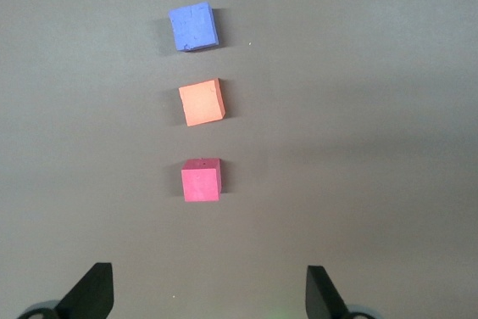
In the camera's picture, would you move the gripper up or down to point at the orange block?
up
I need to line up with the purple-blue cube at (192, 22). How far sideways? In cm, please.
5 cm to the left
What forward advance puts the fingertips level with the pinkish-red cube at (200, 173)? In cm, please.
39 cm
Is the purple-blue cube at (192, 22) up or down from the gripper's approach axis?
up
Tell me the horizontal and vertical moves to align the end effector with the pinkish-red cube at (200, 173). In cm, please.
4 cm to the left, 0 cm up
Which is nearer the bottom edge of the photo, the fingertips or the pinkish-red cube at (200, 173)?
the fingertips
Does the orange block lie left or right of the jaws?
left
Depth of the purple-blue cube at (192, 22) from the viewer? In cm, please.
49 cm
